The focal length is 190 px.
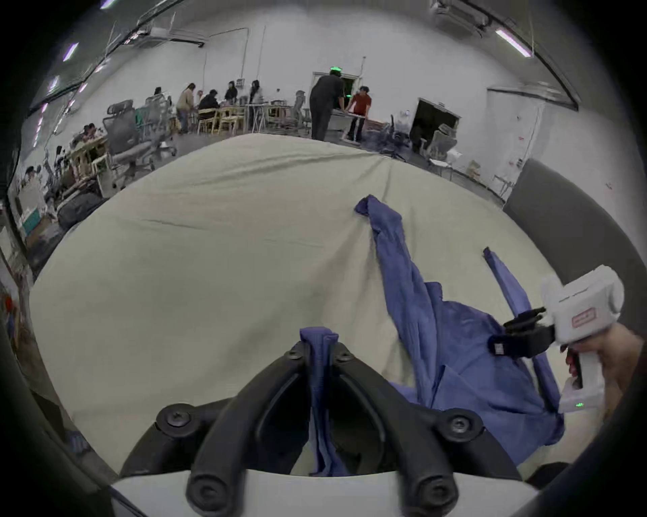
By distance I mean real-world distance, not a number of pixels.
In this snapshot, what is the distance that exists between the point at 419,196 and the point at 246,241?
1.896 feet

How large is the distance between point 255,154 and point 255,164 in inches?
5.47

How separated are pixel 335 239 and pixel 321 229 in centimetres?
3.5

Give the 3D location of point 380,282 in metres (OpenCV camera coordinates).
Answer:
(0.083, 0.034, 0.273)

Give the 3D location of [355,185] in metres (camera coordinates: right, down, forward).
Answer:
(0.091, -0.217, 0.529)

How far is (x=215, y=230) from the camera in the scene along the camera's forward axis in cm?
29.5

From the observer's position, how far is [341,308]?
0.231 metres

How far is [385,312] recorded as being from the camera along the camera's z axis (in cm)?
23.7

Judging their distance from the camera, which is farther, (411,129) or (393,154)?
(411,129)

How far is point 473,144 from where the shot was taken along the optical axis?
463.4 centimetres

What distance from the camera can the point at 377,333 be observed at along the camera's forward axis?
8.42 inches

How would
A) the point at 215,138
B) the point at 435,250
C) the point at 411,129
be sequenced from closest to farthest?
the point at 435,250, the point at 215,138, the point at 411,129

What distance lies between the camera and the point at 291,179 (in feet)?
1.605

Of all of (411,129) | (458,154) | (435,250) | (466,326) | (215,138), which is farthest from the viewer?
(411,129)

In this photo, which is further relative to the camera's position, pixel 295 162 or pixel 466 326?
pixel 295 162

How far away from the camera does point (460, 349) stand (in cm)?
20.5

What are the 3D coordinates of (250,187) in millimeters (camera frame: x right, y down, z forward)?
(-177, -176, 425)

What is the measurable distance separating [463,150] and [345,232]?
7.757 m

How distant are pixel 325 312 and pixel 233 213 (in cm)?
25.7

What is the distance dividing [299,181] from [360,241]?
0.873ft

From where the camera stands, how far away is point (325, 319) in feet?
0.710

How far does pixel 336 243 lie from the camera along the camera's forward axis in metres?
0.318

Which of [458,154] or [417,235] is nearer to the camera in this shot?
[417,235]
